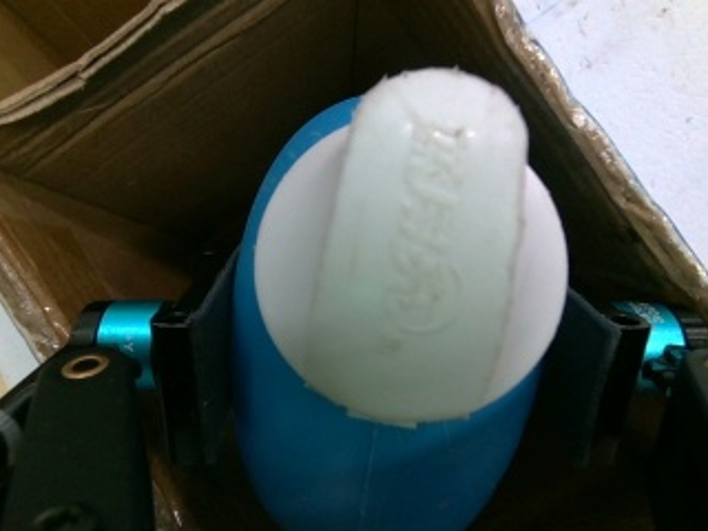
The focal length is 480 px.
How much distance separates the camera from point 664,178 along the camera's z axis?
249 mm

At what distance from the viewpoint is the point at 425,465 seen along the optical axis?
0.079 metres

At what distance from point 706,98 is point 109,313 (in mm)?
298

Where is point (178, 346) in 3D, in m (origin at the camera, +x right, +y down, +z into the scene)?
(-0.028, 0.013, 0.074)

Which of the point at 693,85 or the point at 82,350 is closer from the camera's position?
the point at 82,350

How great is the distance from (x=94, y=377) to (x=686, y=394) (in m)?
0.082

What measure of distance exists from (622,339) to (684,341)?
1.5 cm

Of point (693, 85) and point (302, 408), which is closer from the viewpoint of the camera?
point (302, 408)

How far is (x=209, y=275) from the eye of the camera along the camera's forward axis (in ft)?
0.296

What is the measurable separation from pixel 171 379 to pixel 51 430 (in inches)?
0.86

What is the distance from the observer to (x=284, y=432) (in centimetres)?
8.0

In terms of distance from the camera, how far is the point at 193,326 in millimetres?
74

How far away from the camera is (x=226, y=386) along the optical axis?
88 millimetres

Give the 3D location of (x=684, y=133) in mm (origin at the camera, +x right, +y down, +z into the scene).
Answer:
(169, -67, 251)

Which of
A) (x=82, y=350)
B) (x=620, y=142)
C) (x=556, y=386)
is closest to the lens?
(x=82, y=350)

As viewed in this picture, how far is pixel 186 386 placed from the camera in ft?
0.251

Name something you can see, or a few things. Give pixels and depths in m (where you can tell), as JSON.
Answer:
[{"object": "white cap", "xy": [419, 233]}, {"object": "blue bottle", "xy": [363, 465], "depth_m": 0.078}]

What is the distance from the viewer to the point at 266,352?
0.263 feet
